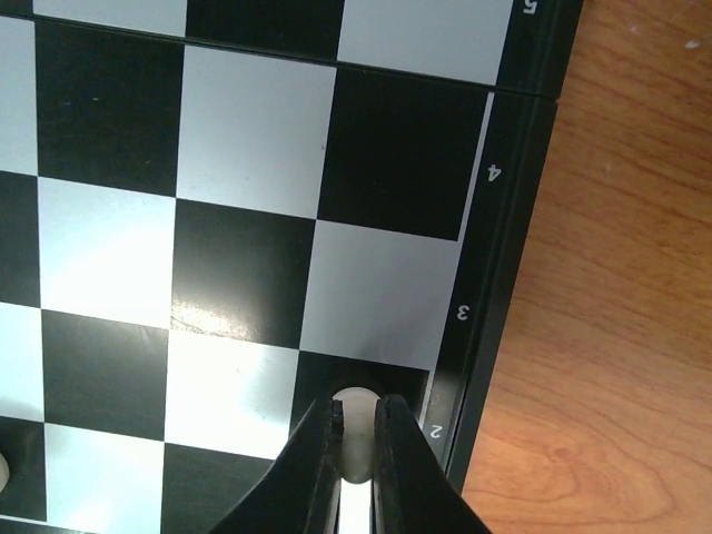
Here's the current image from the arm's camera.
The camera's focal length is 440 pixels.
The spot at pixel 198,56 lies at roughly 9 cm from the camera.
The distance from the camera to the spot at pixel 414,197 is 9 cm.
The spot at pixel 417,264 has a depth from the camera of 10 cm.
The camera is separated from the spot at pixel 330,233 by 10 cm.
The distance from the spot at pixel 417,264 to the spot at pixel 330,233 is 2 cm.
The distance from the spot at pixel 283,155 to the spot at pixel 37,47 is 6 cm.
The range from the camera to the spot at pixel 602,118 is 10 cm.
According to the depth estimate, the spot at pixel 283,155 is 9 cm from the camera.
